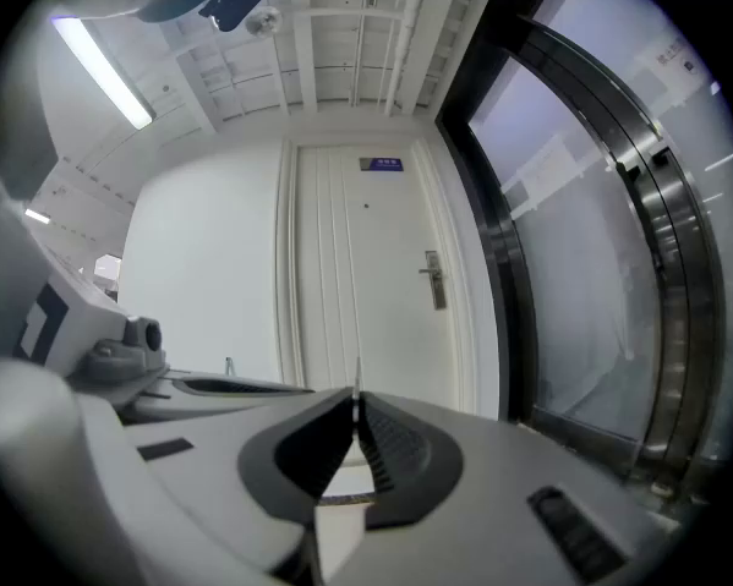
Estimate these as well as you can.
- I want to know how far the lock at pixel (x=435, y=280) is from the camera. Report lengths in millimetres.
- 965 mm
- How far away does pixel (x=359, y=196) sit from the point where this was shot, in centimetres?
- 100.2 cm
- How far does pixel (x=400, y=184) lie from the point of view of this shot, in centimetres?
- 105.2 cm
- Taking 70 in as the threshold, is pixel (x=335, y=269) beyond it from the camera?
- no
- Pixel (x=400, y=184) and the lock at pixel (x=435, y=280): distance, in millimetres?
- 638 mm
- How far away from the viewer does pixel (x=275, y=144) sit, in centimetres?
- 97.7 cm
